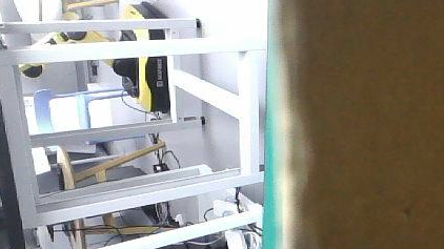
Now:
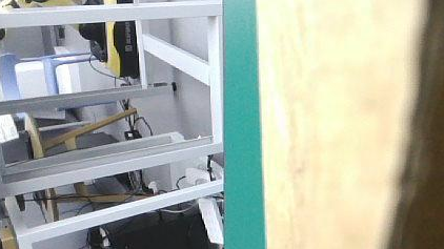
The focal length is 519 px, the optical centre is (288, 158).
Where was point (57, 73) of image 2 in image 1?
[89, 107]
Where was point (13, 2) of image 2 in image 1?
[51, 40]
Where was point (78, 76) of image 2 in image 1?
[110, 110]
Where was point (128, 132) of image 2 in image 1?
[157, 166]
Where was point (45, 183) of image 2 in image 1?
[76, 213]
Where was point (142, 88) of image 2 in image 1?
[172, 122]
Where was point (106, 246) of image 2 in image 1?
out of view
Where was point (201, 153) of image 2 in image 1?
[229, 185]
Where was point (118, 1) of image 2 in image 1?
[151, 38]
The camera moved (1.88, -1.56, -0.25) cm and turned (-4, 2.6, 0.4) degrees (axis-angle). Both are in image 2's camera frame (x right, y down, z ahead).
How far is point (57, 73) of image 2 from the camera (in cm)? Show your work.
In image 1: (89, 107)
Lens distortion: small
Without the rotation = (89, 107) rotated by (4, -2.6, -0.4) degrees = (59, 70)
Parallax in y = 70 - 73 = -3 px, too small to triangulate
Depth ≈ 385.0 cm
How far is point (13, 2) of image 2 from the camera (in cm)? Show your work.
In image 1: (51, 40)
Lens distortion: small
Without the rotation = (51, 40) rotated by (4, -2.6, -0.4) degrees = (16, 0)
Parallax in x = 16 - 13 = 3 px, too small to triangulate
Depth ≈ 319.1 cm
